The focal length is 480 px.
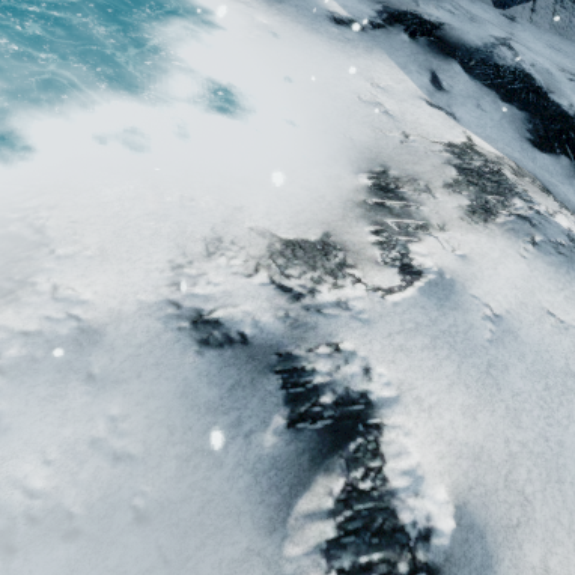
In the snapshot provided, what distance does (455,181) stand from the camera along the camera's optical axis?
4510 mm

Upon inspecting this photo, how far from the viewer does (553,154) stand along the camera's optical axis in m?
6.23

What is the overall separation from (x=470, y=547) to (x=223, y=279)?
1856 millimetres

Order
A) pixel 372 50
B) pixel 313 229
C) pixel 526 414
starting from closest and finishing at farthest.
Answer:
pixel 526 414, pixel 313 229, pixel 372 50

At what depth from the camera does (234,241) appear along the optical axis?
124 inches

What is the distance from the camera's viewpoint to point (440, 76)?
6.54 m

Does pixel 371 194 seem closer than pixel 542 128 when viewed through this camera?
Yes

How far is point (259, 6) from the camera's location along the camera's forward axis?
19.8 ft

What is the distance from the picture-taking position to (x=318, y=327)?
9.13 ft

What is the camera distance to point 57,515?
6.56ft

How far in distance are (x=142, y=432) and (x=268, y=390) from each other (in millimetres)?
610

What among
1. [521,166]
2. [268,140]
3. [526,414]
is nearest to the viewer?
[526,414]

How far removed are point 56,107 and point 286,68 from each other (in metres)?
2.62

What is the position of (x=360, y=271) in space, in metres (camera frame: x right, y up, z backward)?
(0.51, 0.12, -3.25)

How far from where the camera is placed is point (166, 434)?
2.27 m

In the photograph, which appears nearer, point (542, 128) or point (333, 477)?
point (333, 477)

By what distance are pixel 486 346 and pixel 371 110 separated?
10.8 ft

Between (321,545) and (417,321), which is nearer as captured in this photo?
(321,545)

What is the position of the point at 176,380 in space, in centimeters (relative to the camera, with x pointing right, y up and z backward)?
(-52, -44, -243)

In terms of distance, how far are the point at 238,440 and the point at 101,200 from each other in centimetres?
173

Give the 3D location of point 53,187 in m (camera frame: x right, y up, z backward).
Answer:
(-1.42, 0.63, -3.07)

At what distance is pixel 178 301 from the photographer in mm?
2704

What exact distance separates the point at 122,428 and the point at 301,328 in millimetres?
1024
